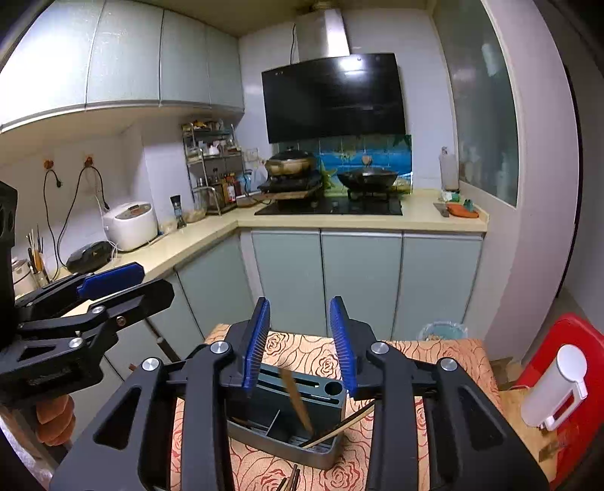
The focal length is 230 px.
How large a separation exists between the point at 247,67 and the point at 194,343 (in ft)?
5.934

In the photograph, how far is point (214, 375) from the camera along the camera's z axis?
0.063 meters

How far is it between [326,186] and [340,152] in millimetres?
249

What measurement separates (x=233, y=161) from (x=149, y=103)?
79.8 cm

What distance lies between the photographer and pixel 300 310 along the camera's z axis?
127.0cm

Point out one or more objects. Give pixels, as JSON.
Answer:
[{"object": "holder", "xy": [321, 453]}, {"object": "brown chopstick", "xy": [298, 402]}]

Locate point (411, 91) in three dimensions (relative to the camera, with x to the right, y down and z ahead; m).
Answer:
(0.678, -0.946, 1.058)

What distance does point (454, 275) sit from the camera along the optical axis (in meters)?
0.881

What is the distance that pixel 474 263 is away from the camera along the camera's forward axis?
2.697 ft

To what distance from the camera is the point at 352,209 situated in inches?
43.40

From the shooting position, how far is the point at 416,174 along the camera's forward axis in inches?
49.97

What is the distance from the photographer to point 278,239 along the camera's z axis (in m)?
1.125

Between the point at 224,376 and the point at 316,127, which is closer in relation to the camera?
the point at 224,376

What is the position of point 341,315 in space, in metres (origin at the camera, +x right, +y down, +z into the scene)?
(0.018, 0.030, 0.098)

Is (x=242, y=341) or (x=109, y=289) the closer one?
(x=242, y=341)

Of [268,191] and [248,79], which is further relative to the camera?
[248,79]

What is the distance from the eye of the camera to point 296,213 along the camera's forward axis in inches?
44.26

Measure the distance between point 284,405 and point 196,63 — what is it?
1574 millimetres
